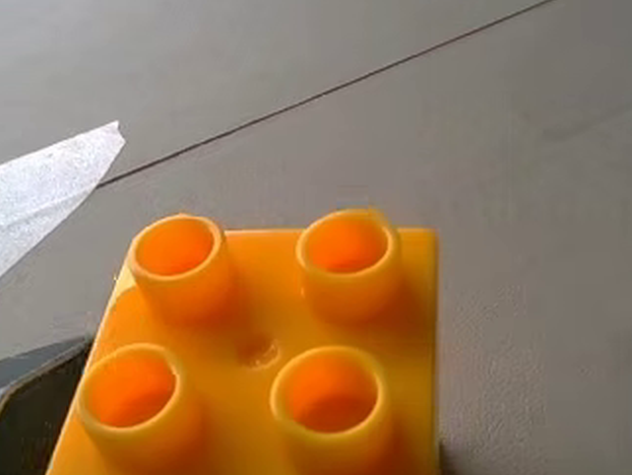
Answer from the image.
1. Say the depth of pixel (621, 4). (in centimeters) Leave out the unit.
16.9
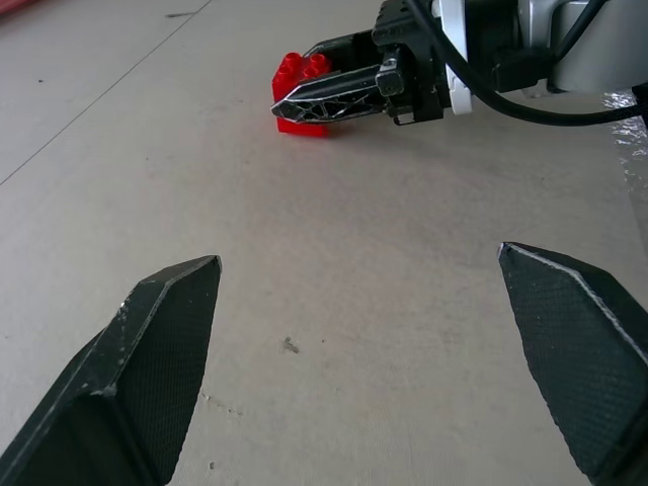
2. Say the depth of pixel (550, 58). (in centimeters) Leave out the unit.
17.2
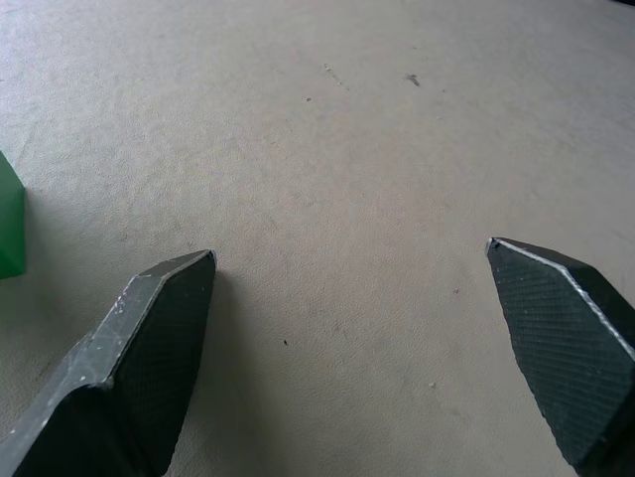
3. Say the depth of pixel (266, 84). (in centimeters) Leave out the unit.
15.7
